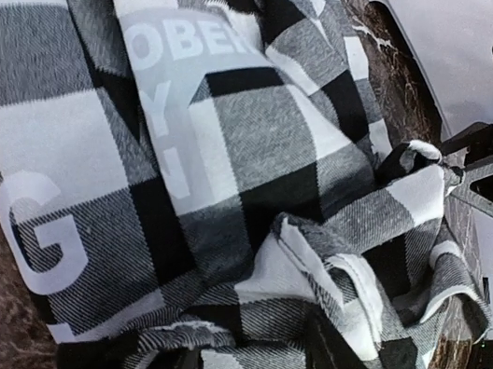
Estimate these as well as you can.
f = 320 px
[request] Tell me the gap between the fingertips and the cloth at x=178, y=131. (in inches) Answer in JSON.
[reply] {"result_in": 2.7}
